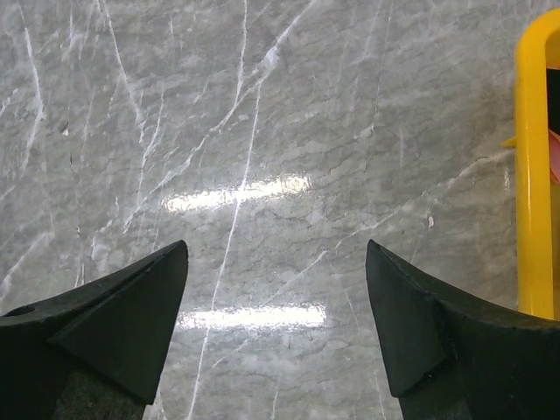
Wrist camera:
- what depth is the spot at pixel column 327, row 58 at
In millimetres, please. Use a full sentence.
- Looking through the camera, the spot at pixel column 327, row 58 is about 276 mm away.
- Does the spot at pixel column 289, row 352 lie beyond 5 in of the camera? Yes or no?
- Yes.
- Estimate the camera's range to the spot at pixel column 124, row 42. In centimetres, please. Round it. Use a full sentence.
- The spot at pixel column 124, row 42 sits 33 cm from the camera.
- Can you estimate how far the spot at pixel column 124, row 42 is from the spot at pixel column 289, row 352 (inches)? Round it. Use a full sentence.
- A string stretched from the spot at pixel column 289, row 352 to the spot at pixel column 124, row 42 would measure 13 in.
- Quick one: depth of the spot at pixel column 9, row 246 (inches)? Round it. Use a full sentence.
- The distance from the camera to the spot at pixel column 9, row 246 is 15 in.
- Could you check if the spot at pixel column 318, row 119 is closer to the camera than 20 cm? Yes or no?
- No.
